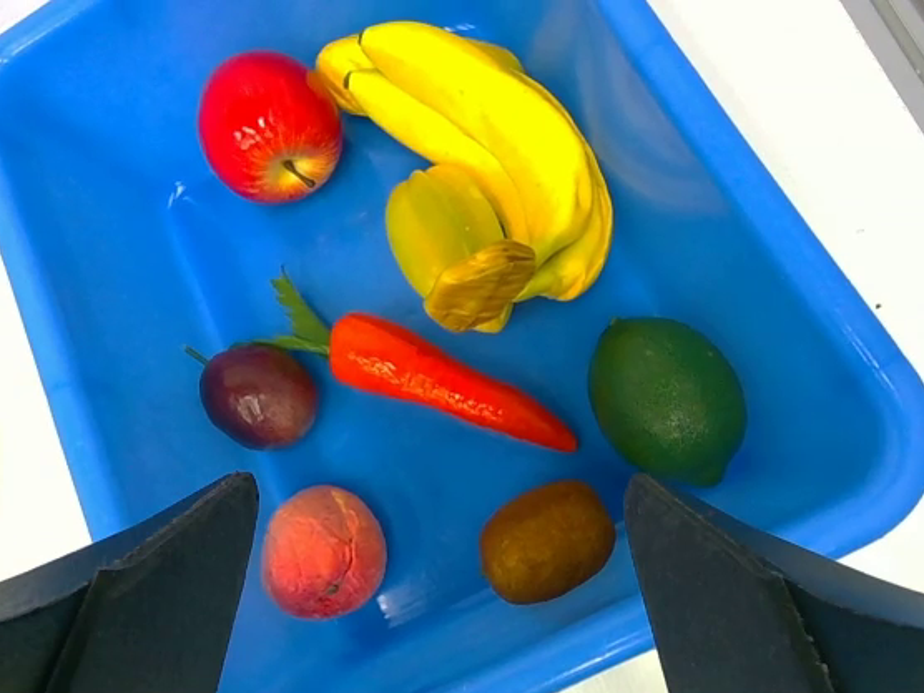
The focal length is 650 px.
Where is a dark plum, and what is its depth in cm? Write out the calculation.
Position in the image: (256, 396)
Opposite edges: (201, 395), (316, 395)
Size in the image = 316 - 201 = 115 px
Actual size ≈ 6.1 cm
Depth = focal length · actual size / size in the image = 650 · 6.1 / 115 = 34.5 cm
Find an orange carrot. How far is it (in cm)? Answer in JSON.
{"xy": [447, 383], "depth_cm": 34.5}
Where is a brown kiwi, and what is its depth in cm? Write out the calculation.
Position in the image: (545, 540)
Opposite edges: (487, 579), (603, 507)
Size in the image = √((603 - 487)² + (579 - 507)²) = 137 px
Actual size ≈ 6.4 cm
Depth = focal length · actual size / size in the image = 650 · 6.4 / 137 = 30.4 cm
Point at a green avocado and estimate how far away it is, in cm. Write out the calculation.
Position in the image: (667, 399)
Opposite edges: (592, 361), (744, 437)
Size in the image = √((744 - 592)² + (437 - 361)²) = 170 px
Actual size ≈ 7.7 cm
Depth = focal length · actual size / size in the image = 650 · 7.7 / 170 = 29.4 cm
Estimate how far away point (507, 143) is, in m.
0.325
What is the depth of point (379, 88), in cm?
35.1
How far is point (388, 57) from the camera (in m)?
0.332
